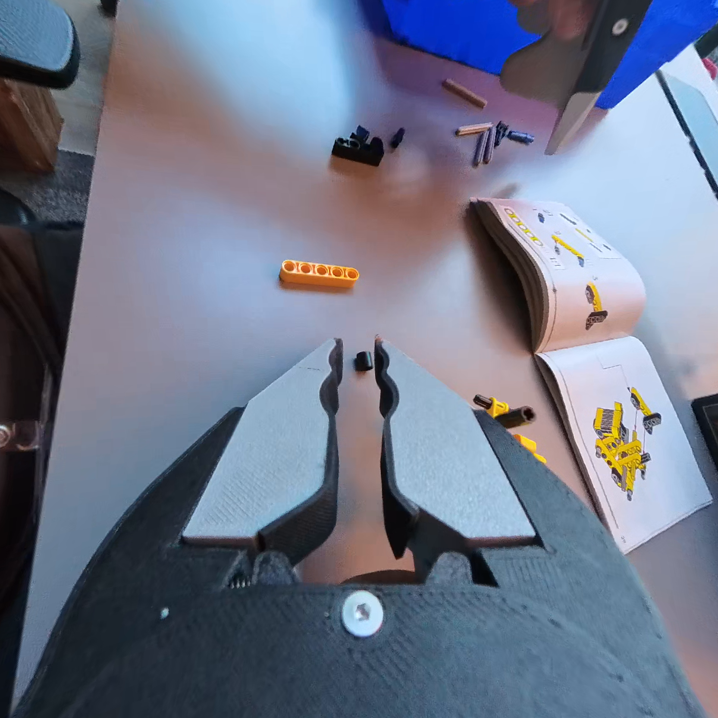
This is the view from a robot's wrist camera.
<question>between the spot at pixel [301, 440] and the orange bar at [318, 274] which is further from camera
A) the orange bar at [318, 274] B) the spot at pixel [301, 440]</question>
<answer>A) the orange bar at [318, 274]</answer>
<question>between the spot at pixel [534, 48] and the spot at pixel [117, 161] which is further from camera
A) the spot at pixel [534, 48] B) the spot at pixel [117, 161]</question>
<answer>A) the spot at pixel [534, 48]</answer>
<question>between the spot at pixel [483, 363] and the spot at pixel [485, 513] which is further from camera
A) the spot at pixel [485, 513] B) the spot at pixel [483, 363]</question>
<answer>B) the spot at pixel [483, 363]</answer>
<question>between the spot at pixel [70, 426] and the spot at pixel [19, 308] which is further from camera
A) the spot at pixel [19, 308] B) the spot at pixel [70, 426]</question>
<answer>A) the spot at pixel [19, 308]</answer>
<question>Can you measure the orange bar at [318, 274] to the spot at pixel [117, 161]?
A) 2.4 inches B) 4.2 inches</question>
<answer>B) 4.2 inches</answer>
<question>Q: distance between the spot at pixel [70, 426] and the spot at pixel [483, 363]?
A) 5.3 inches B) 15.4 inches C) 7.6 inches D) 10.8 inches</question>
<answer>C) 7.6 inches</answer>
